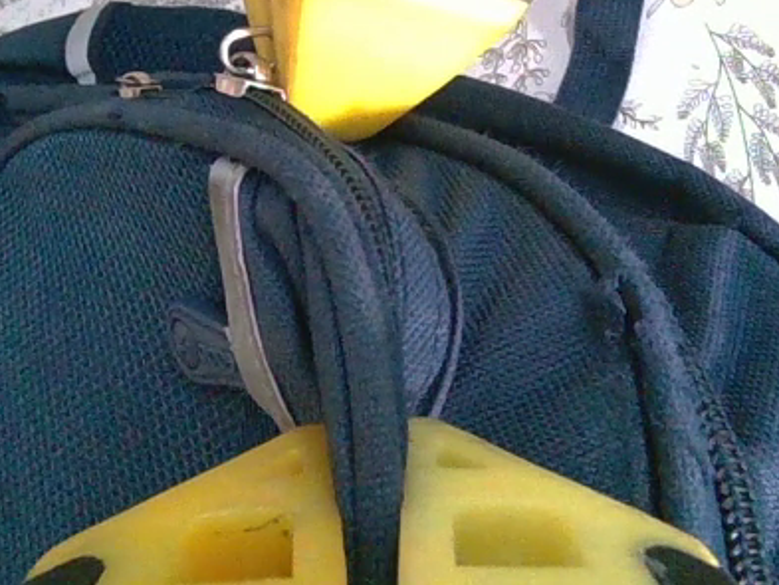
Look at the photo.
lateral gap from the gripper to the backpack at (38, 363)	Left 6.1 centimetres
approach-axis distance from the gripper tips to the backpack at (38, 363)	4.3 centimetres
